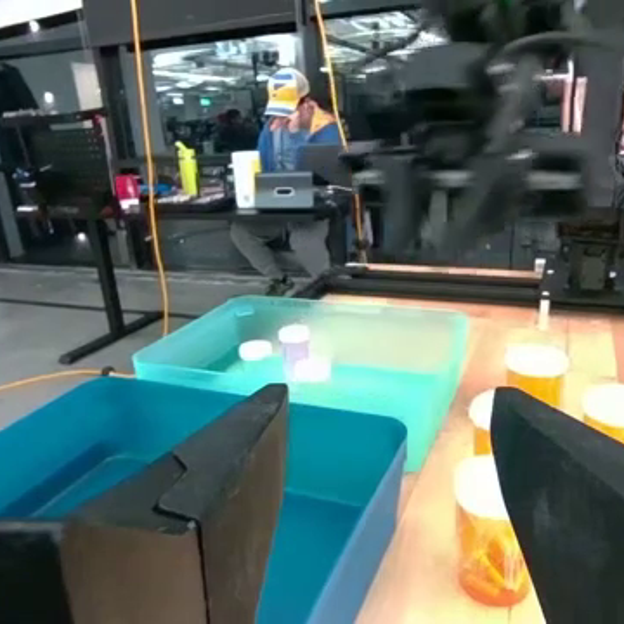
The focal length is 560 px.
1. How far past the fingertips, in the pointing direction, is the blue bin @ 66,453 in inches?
10.2
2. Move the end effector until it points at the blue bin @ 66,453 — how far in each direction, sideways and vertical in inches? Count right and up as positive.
[-8.5, -7.1]
